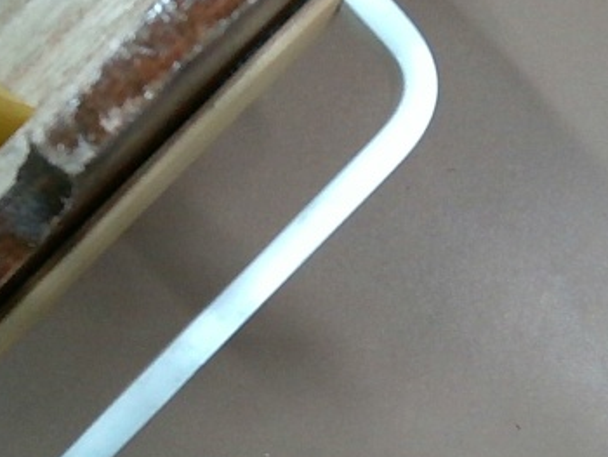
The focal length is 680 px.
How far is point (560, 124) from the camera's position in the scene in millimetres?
283

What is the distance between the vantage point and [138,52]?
102mm

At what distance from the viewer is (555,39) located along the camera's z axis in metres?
0.283

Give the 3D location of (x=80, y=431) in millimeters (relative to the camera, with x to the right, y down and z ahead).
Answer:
(-91, 83, 283)

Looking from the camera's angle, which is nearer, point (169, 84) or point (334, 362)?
point (169, 84)

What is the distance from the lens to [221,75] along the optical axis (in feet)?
0.397

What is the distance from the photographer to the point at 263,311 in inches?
11.13

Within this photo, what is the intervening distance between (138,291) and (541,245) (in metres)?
0.171

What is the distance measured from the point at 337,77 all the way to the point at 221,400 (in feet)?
0.469

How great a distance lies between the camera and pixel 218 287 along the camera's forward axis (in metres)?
0.283

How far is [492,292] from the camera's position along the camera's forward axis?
0.283m

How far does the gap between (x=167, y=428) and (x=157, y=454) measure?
0.038 feet

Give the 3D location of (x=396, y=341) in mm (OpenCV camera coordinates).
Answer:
(40, 48, 283)

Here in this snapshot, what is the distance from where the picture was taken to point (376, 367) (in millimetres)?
283

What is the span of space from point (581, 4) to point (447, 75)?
0.067 m

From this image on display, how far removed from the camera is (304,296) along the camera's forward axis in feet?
0.928

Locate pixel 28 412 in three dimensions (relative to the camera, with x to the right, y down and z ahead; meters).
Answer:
(-0.111, 0.075, 0.283)

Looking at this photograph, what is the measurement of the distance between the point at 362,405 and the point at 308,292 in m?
0.053

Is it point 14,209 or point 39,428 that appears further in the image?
point 39,428
